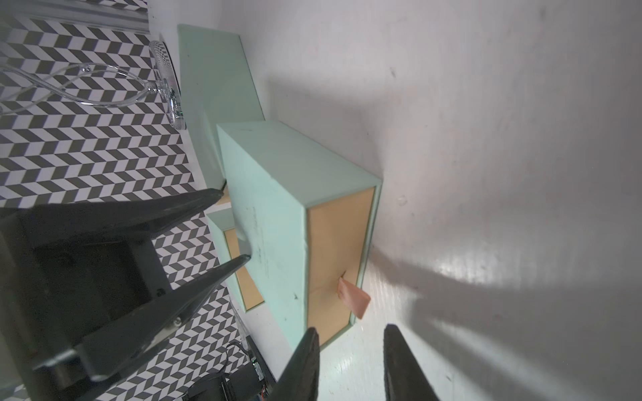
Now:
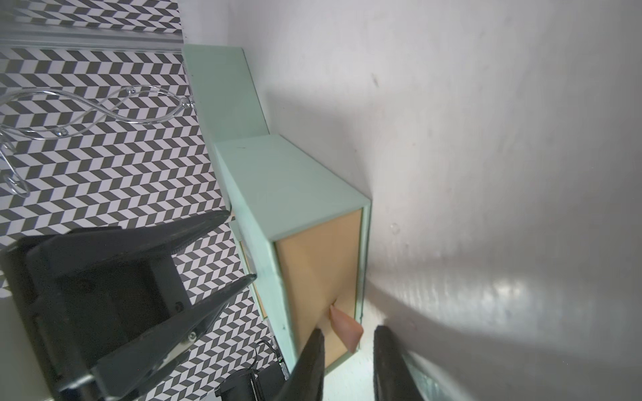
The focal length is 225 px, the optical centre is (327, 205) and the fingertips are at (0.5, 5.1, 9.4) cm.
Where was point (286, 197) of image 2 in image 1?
[303, 175]
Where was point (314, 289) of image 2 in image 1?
[329, 260]
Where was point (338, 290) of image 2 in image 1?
[347, 263]
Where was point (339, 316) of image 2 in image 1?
[347, 287]
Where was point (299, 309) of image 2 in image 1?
[313, 279]
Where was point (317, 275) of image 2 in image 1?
[333, 246]
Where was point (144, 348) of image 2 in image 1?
[137, 323]
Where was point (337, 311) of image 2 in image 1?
[346, 282]
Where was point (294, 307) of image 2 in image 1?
[312, 273]
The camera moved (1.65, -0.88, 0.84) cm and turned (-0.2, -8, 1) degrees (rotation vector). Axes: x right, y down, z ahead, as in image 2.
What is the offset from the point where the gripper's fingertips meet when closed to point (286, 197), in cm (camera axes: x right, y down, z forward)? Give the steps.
Match in image 1: (303, 175)
Lens distortion: small
Without the rotation = (303, 175) rotated by (0.2, 8, -1) degrees = (334, 175)
Disparity in x = 334 - 286 = 48 px
Pixels from centre = 334 - 327 = 7 px
Depth = (focal length * move right - pixels from centre * move ahead) / disparity = (225 * 1.65 - 7 * 0.84) / 48 = (371.25 - 5.88) / 48 = 365.37 / 48 = 7.6 cm
Right of the camera = (x - centre x) * depth / focal length = (286 - 327) * 7.6 / 225 = -1.4 cm
Down from the camera = (y - centre y) * depth / focal length = (197 - 205) * 7.6 / 225 = -0.3 cm
Offset = (right, down, depth) - fingertips = (-1.4, -0.3, 7.6) - (0.5, 5.1, 9.4) = (-1.9, -5.4, -1.8) cm
Between the fingers? no
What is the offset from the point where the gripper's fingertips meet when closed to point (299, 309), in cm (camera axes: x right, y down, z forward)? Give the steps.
Match in image 1: (313, 279)
Lens distortion: small
Without the rotation = (313, 279) rotated by (0.2, 8, -1) degrees = (346, 278)
Disparity in x = 346 - 299 = 47 px
Pixels from centre = 346 - 327 = 19 px
Depth = (focal length * move right - pixels from centre * move ahead) / disparity = (225 * 1.65 - 19 * 0.84) / 47 = (371.25 - 15.96) / 47 = 355.29 / 47 = 7.6 cm
Right of the camera ~ -1.0 cm
Down from the camera ~ 3.3 cm
Offset = (right, down, depth) - fingertips = (-1.0, 3.3, 7.6) - (0.5, 5.1, 9.4) = (-1.5, -1.8, -1.8) cm
Between the fingers? no
